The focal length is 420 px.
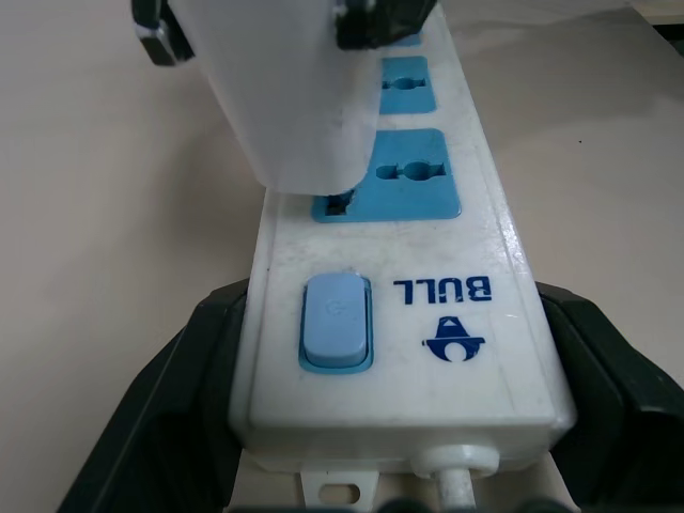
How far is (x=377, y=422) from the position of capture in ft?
0.218

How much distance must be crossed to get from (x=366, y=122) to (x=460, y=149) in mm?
37

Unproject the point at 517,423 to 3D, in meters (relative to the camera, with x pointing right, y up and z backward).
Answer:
(0.027, -0.026, -0.065)

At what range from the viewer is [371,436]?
70 mm

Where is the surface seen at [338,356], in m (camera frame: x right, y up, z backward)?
(-0.001, -0.016, -0.070)

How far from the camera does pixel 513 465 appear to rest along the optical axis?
0.260ft

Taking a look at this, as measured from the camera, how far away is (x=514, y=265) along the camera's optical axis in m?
0.081

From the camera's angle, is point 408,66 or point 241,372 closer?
point 241,372

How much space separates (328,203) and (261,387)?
0.141 feet

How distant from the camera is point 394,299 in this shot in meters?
0.079

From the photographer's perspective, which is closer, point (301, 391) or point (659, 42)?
point (301, 391)

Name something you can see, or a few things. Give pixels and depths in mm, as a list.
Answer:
- charger (289, 96): 61 mm
- power strip (426, 352): 72 mm

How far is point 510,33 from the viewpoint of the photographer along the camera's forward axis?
0.684ft

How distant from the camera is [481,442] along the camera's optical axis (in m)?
0.069

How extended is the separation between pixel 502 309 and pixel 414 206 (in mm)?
29

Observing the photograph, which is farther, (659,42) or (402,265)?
(659,42)

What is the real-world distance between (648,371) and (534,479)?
40mm

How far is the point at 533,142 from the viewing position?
0.157m
